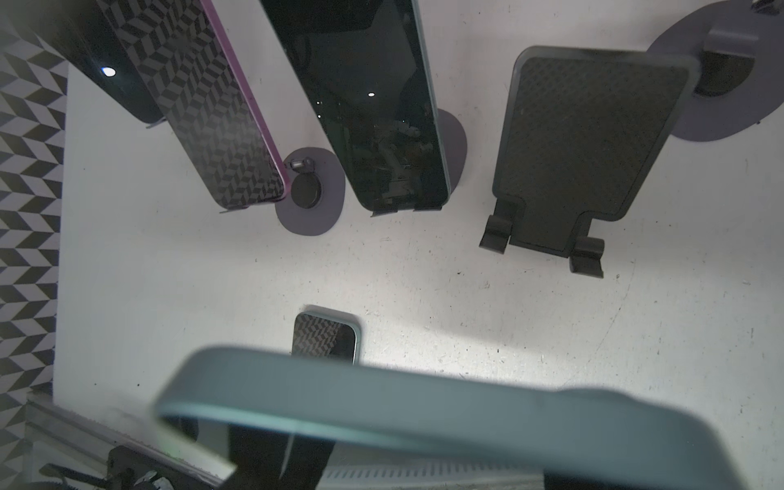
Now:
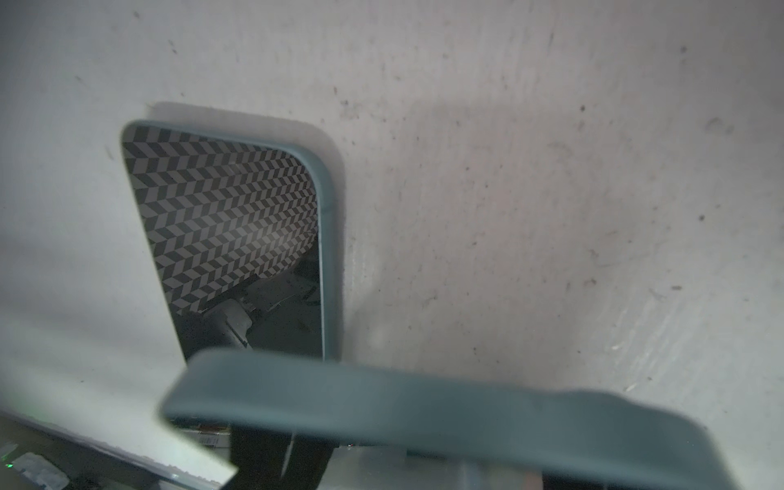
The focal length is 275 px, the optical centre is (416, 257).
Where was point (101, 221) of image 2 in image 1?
[270, 341]
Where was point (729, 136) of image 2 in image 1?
[465, 328]
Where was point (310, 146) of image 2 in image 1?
[354, 321]
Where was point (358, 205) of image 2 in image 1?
[368, 341]
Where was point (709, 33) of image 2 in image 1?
[453, 304]
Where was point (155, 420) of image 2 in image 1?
hidden
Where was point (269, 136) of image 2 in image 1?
[342, 317]
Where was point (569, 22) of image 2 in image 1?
[422, 299]
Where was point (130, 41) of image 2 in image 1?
[306, 288]
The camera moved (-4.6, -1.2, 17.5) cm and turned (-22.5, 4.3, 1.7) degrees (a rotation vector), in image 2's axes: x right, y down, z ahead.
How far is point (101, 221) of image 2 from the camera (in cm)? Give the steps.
In image 1: (270, 341)
Lens distortion: small
Without the rotation = (270, 341) rotated by (22.5, -4.3, -1.7) degrees = (250, 236)
Parallax in x = 250 − 101 = 149 px
Pixels from centre = 250 − 416 = -166 px
Depth = (focal length × move right − pixels from centre × move ahead) ÷ parallax = (275 × (-4.6) − (-166) × 17.5) ÷ 149 = (-1265 − (-2905)) ÷ 149 = 1640 ÷ 149 = 11.0 cm
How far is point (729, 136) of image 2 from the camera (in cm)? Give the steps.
In image 1: (465, 328)
Lens distortion: small
Without the rotation = (465, 328) rotated by (22.5, -4.3, -1.7) degrees = (443, 217)
Parallax in x = 443 − 729 = -286 px
Pixels from centre = 443 − 416 = 27 px
Depth = (focal length × move right − pixels from centre × move ahead) ÷ parallax = (275 × (-4.6) − 27 × 17.5) ÷ (-286) = (-1265 − 472.5) ÷ (-286) = -1737.5 ÷ (-286) = 6.1 cm
